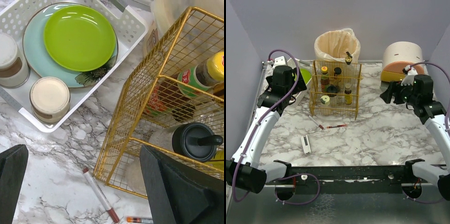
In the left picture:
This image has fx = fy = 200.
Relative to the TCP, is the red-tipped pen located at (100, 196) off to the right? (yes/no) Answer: yes
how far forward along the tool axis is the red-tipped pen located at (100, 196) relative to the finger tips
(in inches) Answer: About 2.5in along the axis.
